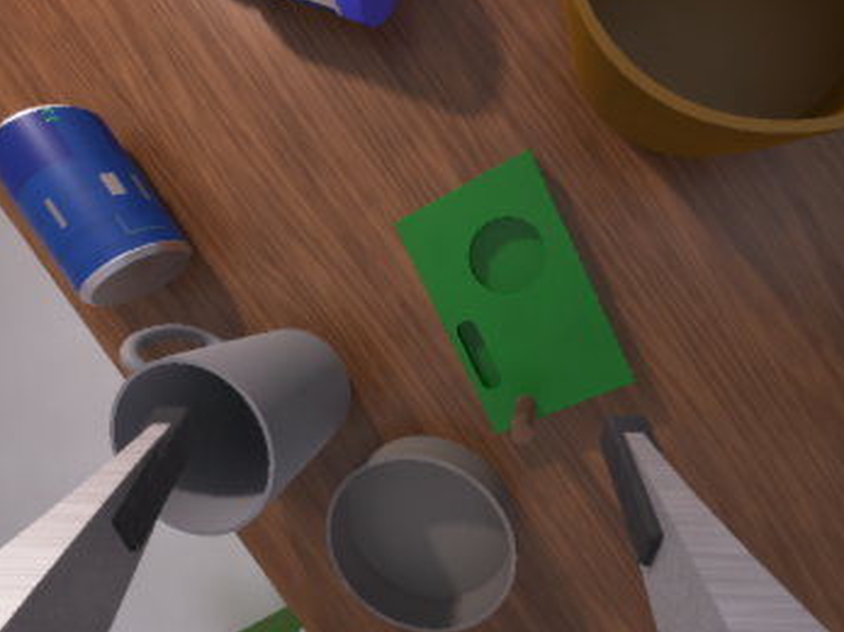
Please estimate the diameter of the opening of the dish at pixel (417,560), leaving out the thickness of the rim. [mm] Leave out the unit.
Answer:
120
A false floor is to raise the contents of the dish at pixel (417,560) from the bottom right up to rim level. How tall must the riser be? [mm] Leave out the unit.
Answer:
29
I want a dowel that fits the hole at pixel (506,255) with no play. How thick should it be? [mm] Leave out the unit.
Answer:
45
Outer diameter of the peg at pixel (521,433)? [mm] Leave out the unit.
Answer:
12
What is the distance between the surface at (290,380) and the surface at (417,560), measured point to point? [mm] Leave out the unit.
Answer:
170
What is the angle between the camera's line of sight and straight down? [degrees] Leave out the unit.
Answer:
16
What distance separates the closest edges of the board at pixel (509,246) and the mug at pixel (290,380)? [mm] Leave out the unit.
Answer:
81
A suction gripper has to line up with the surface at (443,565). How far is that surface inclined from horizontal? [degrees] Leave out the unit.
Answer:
0
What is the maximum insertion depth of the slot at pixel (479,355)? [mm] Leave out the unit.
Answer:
11
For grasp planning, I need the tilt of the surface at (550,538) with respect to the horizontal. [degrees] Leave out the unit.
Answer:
0
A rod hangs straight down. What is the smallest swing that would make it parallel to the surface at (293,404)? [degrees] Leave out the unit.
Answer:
2
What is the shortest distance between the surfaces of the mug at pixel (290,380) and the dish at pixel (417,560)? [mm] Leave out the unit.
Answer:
25
